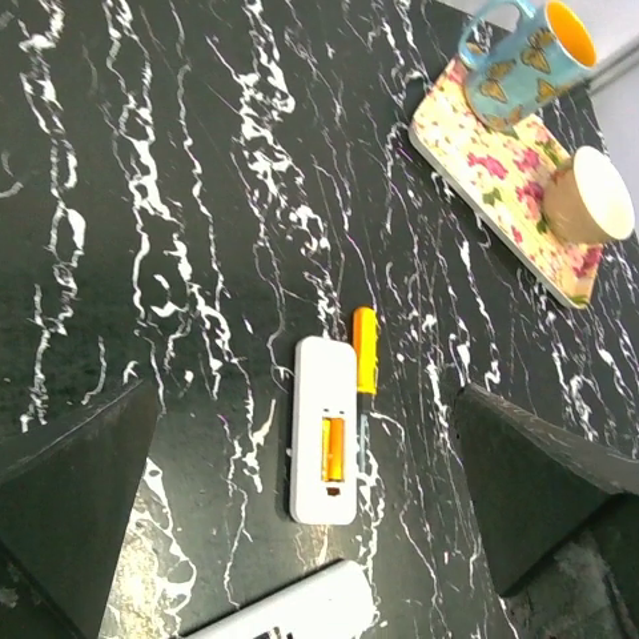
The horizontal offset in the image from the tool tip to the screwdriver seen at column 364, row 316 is 5 centimeters right.
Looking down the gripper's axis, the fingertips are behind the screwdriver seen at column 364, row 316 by 20 centimeters.
